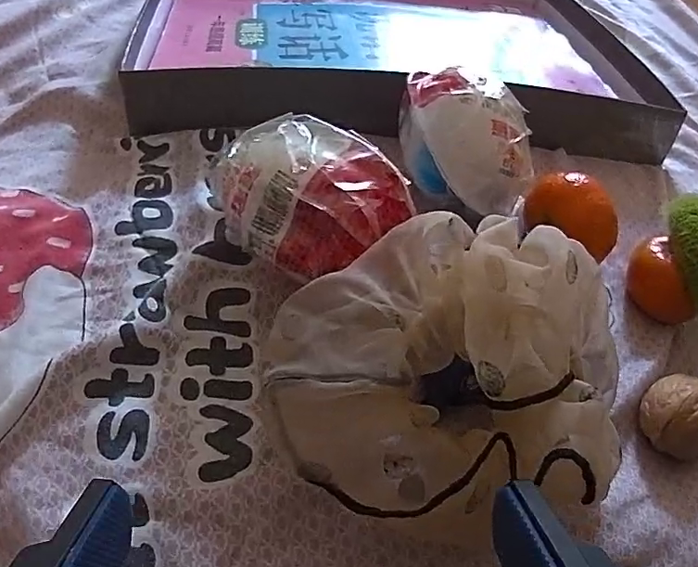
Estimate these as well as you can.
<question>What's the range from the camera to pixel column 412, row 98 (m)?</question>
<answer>0.216 m</answer>
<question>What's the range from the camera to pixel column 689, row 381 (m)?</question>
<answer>0.176 m</answer>
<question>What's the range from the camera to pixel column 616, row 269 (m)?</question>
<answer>0.234 m</answer>
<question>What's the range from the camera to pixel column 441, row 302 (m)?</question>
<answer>0.138 m</answer>
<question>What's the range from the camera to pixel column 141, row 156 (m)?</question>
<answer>0.246 m</answer>
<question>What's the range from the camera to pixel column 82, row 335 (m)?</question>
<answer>0.174 m</answer>
